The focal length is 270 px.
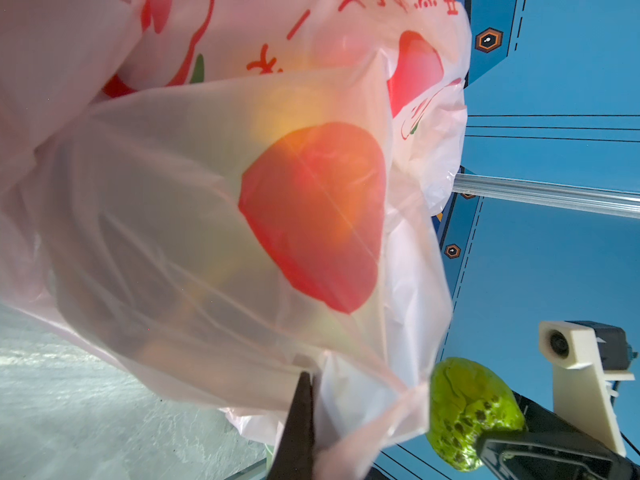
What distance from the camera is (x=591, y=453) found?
0.183 metres

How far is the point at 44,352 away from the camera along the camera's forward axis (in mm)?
146

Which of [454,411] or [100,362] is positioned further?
[454,411]

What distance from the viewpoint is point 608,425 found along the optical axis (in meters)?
0.198

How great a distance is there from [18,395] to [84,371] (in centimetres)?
2.8

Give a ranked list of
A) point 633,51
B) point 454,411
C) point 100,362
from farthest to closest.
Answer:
point 633,51 > point 454,411 > point 100,362

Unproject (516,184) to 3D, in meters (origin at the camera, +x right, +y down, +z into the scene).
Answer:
(0.550, -0.147, 0.759)

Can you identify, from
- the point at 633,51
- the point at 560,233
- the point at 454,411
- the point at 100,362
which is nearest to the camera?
the point at 100,362

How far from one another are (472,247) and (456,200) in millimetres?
164

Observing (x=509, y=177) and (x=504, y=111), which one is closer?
(x=504, y=111)

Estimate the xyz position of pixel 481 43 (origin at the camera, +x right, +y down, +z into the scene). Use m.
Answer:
(0.294, -0.338, 0.490)

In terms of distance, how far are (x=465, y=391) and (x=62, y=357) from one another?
276 millimetres

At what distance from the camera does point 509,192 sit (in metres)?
0.773

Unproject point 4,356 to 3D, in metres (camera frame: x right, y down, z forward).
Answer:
(-0.158, 0.055, 0.133)

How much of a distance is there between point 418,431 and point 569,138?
74.8 centimetres

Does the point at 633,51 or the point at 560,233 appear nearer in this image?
the point at 633,51

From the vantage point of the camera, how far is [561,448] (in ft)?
0.613

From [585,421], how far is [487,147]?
2.083ft

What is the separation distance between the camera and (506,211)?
32.41 inches

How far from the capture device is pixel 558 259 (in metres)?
0.719

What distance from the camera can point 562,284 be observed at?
0.702 m

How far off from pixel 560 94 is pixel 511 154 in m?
0.180

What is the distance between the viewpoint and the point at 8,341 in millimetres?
133
